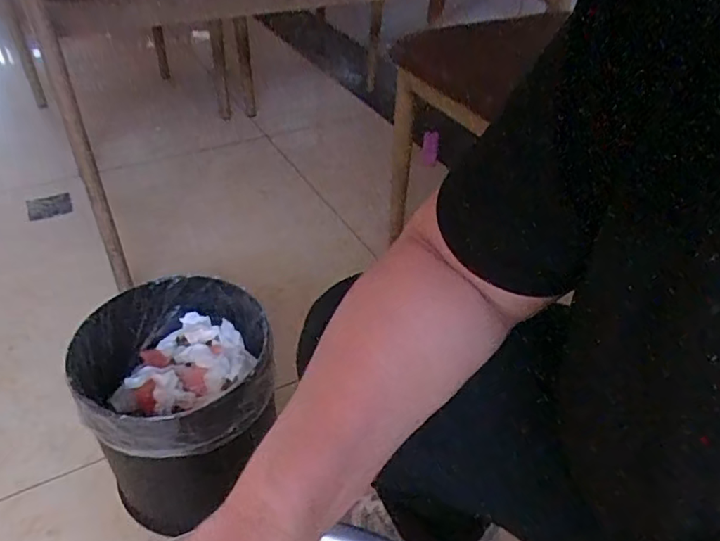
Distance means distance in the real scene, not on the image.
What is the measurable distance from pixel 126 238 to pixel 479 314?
1.008 metres

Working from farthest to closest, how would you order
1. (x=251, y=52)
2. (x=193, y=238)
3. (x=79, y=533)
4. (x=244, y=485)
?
(x=251, y=52), (x=193, y=238), (x=79, y=533), (x=244, y=485)

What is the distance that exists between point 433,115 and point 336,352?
767 millimetres

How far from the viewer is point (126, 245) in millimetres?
1186

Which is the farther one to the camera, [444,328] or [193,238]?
[193,238]

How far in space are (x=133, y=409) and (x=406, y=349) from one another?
462 millimetres

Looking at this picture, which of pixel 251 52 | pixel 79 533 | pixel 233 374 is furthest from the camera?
pixel 251 52

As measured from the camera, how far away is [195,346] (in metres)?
0.705

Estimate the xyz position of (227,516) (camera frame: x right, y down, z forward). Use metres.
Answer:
(-0.058, 0.107, 0.240)

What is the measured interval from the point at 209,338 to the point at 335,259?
2.145 ft

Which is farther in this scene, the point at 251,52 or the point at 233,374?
the point at 251,52

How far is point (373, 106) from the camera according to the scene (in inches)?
76.92

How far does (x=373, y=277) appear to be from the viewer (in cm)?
35.8

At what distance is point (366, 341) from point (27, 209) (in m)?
1.294

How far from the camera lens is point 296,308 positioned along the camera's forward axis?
1.080 meters

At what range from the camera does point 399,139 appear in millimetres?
995

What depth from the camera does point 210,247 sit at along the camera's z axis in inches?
51.28

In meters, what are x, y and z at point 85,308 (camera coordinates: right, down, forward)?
(-0.548, 0.076, 1.097)

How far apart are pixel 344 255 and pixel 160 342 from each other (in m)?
0.658

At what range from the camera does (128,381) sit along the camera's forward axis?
2.117ft

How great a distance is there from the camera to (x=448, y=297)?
334mm

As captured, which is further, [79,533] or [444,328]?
[79,533]

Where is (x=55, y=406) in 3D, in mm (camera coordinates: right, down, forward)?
(-472, 210, 848)
